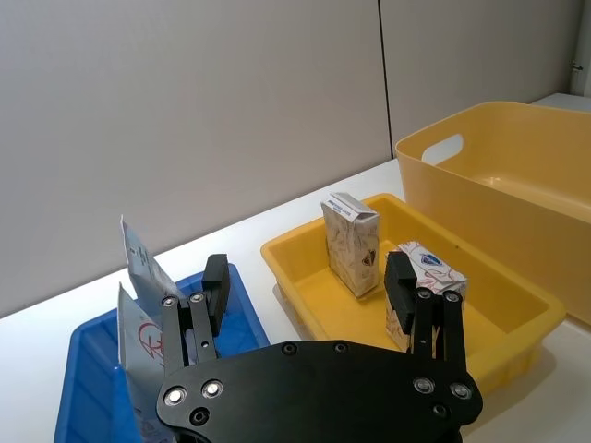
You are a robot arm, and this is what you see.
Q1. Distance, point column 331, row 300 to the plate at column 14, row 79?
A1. This photo doesn't show any plate.

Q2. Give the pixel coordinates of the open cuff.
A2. I can't tell, because I don't see any open cuff.

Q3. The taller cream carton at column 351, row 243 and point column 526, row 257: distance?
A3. 16.7 cm

